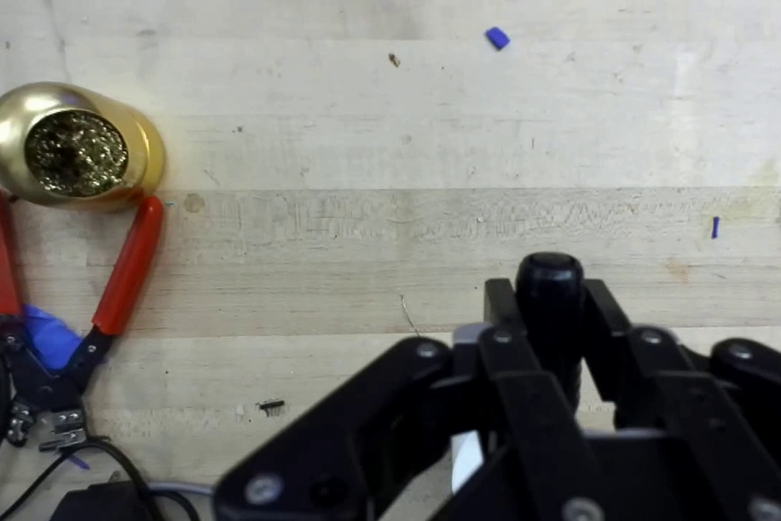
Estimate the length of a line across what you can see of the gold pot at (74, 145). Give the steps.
Real size ≈ 6.2 cm
Opposite edges: (67, 208), (80, 87)
Size in pixels = √((80 - 67)² + (208 - 87)²) = 122 px
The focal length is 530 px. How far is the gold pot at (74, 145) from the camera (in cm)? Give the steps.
Depth = focal length · real size / size in pixels = 530 · 6.2 / 122 = 26.9 cm
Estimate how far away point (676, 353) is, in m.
0.122
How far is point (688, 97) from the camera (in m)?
0.340
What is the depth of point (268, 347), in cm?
33.9
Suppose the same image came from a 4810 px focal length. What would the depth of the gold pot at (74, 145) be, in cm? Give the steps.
Depth = focal length · real size / size in pixels = 4810 · 6.2 / 122 = 244.4 cm
